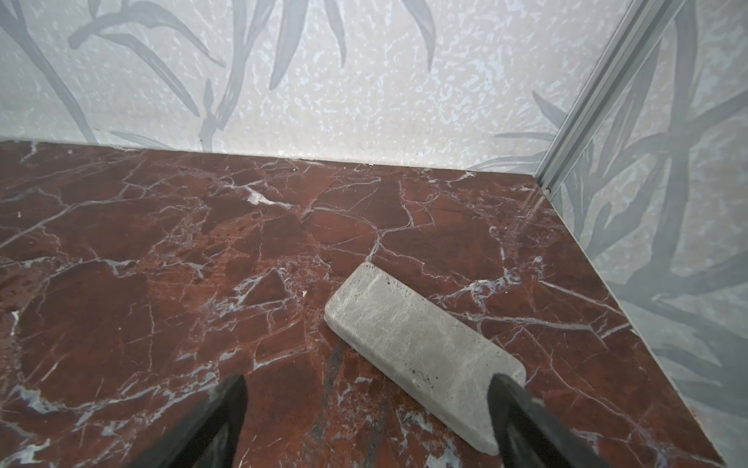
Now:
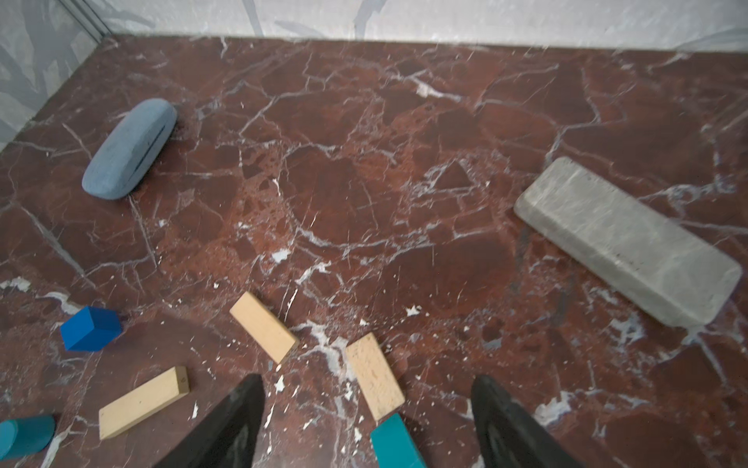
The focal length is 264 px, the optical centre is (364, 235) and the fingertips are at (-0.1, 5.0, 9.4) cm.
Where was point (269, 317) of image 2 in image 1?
out of view
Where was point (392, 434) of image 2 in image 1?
out of view
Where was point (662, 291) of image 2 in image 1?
[458, 413]
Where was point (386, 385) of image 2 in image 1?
out of view
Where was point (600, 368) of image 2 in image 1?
out of view
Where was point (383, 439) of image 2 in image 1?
out of view
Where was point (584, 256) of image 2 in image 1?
[391, 374]
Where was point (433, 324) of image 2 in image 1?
out of view
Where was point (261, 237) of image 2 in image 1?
out of view
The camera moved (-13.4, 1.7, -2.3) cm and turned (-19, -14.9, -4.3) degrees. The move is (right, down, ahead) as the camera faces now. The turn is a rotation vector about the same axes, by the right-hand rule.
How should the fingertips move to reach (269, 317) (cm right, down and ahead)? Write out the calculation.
Same point in image 1: out of view, so can't triangulate
Depth: about 26.0 cm
Right of the camera: about -9.4 cm
Down from the camera: about 7.5 cm
From the fingertips = (right, down, depth) - fingertips = (-9.4, 7.5, 26.0) - (-0.1, 5.0, 9.4) = (-9.3, 2.5, 16.6) cm
Between the fingers? no
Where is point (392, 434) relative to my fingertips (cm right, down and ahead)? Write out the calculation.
Same point in image 1: out of view, so can't triangulate
Depth: about 21.6 cm
Right of the camera: about 2.3 cm
Down from the camera: about 15.2 cm
From the fingertips = (right, down, depth) - fingertips = (2.3, 15.2, 21.6) - (-0.1, 5.0, 9.4) = (2.4, 10.2, 12.2) cm
Between the fingers? no
